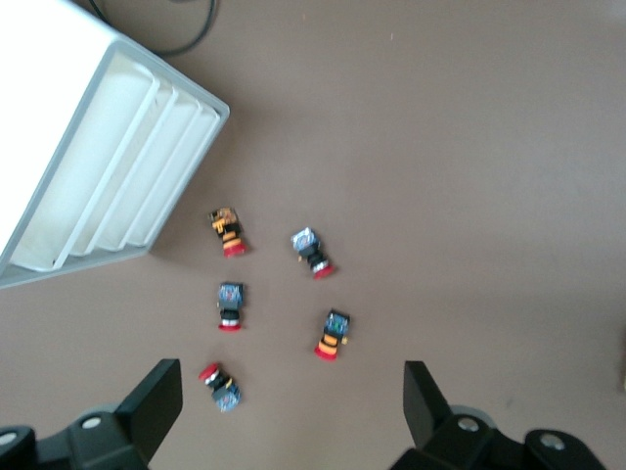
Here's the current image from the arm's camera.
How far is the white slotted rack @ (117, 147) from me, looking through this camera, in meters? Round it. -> 0.42
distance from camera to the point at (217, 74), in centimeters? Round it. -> 61
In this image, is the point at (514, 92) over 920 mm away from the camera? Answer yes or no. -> no
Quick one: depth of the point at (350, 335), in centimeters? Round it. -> 63
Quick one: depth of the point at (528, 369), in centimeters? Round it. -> 59
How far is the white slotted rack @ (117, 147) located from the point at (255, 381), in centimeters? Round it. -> 44
